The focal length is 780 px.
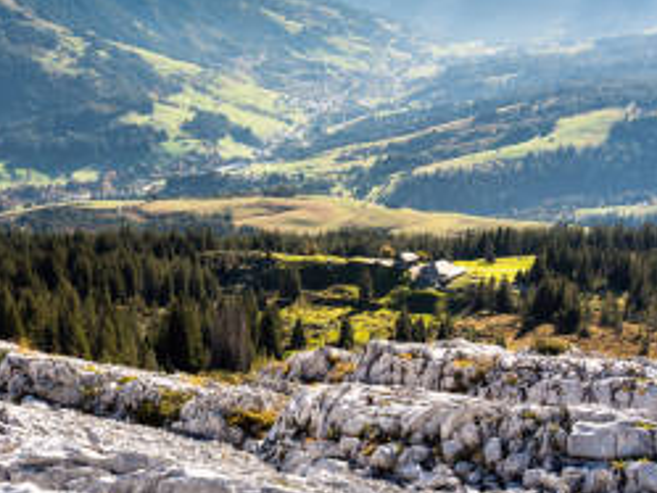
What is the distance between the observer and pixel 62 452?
1054 inches

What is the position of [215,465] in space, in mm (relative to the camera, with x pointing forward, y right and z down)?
(32881, -4973, 9555)

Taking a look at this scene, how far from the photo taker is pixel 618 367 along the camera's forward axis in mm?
50326

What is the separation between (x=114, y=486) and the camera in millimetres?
23336

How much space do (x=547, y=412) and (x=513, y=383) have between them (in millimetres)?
15419

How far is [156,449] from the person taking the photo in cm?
3597

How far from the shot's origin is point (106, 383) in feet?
157

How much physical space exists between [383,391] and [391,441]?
23.0 ft

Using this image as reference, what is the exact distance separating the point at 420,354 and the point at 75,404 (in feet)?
77.9

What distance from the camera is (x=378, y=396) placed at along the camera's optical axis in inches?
1647

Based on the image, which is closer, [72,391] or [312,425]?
[312,425]

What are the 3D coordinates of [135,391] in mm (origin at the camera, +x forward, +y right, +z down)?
(46858, -12085, 9183)

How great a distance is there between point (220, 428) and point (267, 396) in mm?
4575

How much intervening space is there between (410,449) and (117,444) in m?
13.6

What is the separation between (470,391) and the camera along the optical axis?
51.1m

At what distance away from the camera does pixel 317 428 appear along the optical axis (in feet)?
129

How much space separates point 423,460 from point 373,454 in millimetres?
2144

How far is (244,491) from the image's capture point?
2289cm

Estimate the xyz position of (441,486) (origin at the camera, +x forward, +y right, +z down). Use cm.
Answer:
(3271, 441, 991)
